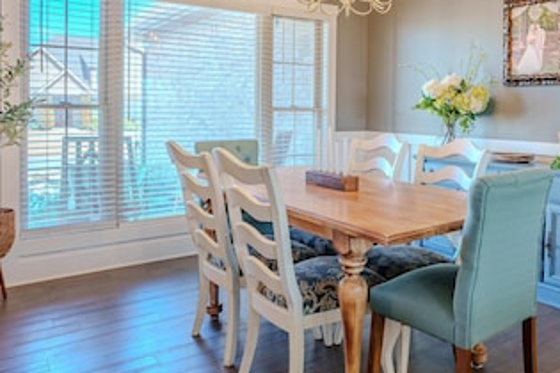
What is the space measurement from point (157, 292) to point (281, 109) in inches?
71.6

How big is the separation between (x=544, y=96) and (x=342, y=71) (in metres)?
2.06

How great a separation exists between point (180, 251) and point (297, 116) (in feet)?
4.81

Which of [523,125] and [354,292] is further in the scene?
[523,125]

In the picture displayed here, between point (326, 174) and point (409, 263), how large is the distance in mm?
630

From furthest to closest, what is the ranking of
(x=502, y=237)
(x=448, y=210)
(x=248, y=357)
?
(x=248, y=357)
(x=448, y=210)
(x=502, y=237)

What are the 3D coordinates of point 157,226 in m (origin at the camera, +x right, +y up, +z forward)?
(-0.88, -0.27, 4.29)

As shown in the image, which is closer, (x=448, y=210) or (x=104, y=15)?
(x=448, y=210)

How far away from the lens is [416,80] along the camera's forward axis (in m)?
4.42

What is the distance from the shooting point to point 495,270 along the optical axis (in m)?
1.78

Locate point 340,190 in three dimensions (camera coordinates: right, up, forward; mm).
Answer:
(301, -18, 2551)

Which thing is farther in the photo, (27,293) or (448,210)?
(27,293)

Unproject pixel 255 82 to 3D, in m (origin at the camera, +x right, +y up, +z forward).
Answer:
(-0.19, 0.89, 4.48)

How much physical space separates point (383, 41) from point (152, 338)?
10.6 feet

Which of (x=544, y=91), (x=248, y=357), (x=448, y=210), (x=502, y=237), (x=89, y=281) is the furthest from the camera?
(x=89, y=281)

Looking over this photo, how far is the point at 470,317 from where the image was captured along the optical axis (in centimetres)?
175

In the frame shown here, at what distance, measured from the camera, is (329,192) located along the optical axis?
8.28ft

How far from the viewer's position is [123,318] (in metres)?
3.26

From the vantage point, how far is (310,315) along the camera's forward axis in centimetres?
213

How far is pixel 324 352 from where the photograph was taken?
268cm

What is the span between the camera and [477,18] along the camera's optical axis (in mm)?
3733

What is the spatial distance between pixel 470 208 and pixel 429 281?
0.51 meters

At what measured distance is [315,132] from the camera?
191 inches
